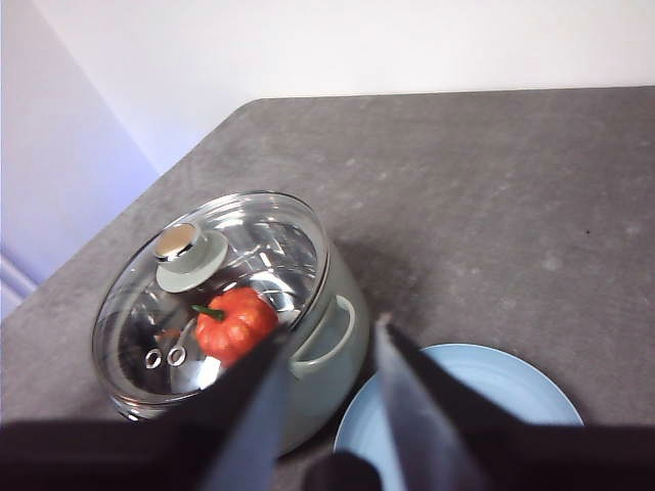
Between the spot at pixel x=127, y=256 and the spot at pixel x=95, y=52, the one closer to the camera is the spot at pixel x=127, y=256.
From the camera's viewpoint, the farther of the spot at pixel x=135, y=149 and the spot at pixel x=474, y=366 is the spot at pixel x=135, y=149.
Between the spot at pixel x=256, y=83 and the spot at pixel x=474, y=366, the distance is 0.84m.
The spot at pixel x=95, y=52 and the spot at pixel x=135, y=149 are 0.35m apart.
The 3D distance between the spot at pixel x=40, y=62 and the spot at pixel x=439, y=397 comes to 1.57m.
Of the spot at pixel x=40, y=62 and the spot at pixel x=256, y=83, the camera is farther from the spot at pixel x=40, y=62.
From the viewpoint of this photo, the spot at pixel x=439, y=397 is 0.09m away.
